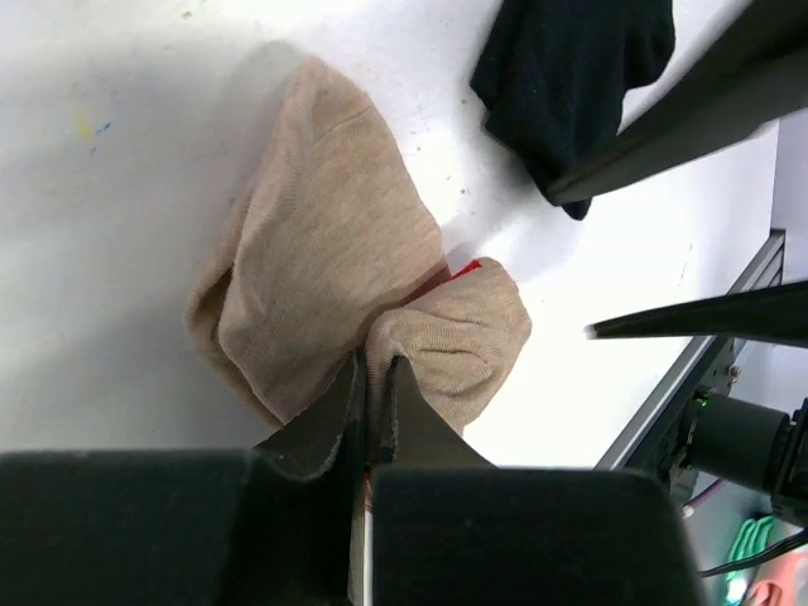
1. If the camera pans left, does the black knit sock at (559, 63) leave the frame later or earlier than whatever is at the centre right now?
earlier
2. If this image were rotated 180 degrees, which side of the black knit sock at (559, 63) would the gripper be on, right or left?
right
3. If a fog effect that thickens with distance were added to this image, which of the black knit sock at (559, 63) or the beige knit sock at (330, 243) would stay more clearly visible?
the beige knit sock
